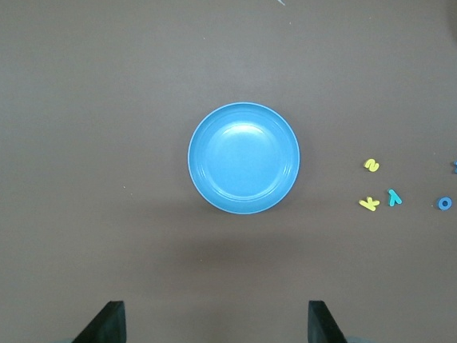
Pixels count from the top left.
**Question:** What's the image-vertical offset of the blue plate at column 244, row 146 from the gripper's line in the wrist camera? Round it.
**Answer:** 4 inches up

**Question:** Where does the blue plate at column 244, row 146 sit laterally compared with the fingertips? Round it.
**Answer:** 1 inch right

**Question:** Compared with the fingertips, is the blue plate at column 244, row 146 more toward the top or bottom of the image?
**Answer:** top

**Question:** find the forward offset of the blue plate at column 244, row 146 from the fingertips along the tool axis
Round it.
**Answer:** 16 inches

